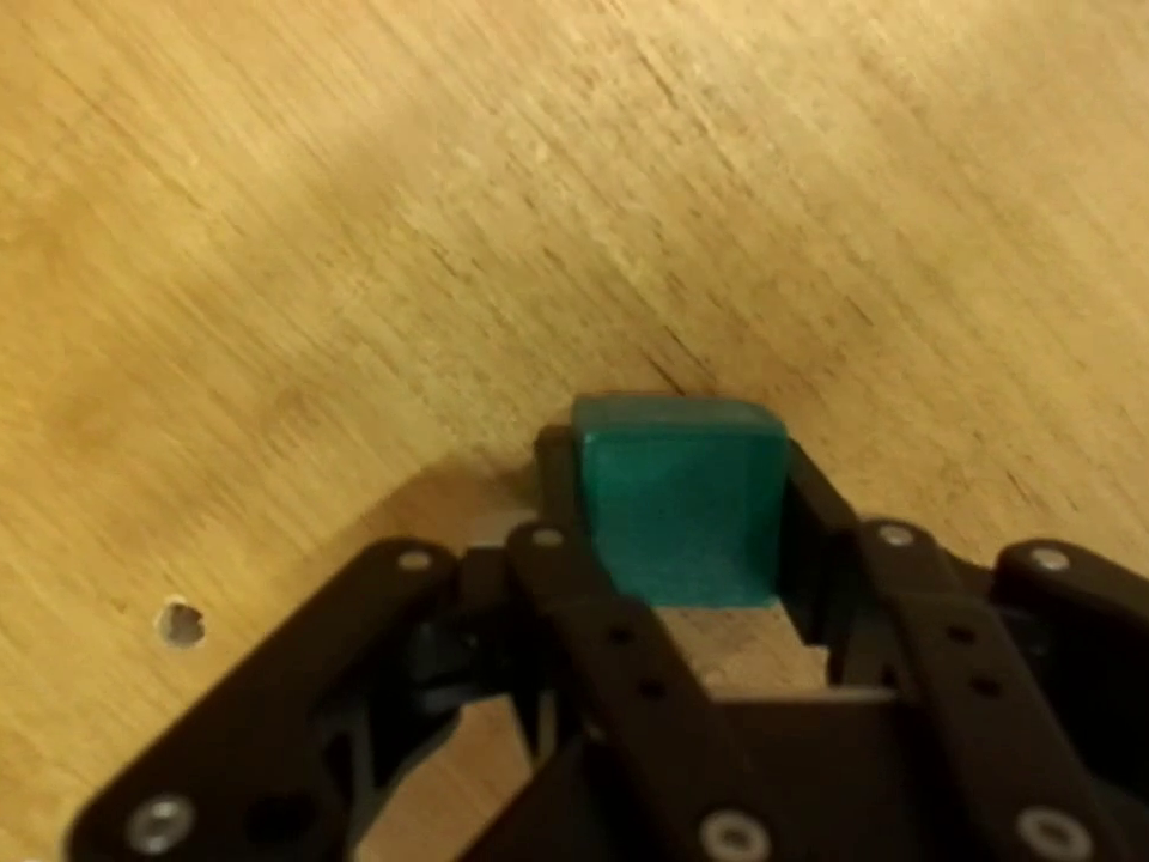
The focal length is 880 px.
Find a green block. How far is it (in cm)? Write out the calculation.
Position in the image: (681, 456)
Endpoints: (681, 398), (681, 605)
Size in pixels = 605 − 398 = 207 px
Physical size ≈ 3.7 cm
Depth = focal length × physical size ÷ size in pixels = 880 × 3.7 ÷ 207 = 15.7 cm
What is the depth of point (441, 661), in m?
0.116
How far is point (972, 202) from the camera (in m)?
0.165
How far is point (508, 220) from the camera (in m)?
0.168
